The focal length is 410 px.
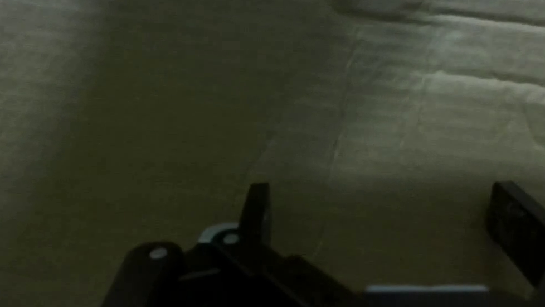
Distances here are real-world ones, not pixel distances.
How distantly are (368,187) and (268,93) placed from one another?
5.6cm

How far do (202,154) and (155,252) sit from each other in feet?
0.218

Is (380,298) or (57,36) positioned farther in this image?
(57,36)

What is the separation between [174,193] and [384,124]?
91 mm

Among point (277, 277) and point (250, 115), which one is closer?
point (277, 277)

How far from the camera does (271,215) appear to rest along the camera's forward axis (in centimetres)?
15.7

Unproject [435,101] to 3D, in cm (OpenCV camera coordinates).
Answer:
(6.6, -2.1, 16.0)

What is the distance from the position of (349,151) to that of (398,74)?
0.122ft

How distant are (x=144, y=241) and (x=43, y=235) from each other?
4.2 centimetres

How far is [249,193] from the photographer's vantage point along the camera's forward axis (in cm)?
14.9

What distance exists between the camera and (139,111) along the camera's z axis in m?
0.174

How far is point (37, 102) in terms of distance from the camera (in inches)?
6.96

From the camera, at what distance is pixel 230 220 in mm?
172

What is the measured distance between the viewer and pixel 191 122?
17.2 centimetres

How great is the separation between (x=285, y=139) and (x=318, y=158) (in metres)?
0.016

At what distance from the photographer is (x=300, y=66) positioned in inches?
6.53

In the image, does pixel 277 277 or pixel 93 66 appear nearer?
pixel 277 277

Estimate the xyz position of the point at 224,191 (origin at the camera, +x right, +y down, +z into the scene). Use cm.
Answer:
(-2.0, 1.6, 17.2)

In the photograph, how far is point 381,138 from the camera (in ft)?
0.538

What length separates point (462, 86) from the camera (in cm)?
15.9

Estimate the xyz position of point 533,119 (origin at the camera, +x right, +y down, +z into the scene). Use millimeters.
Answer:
(104, -13, 156)
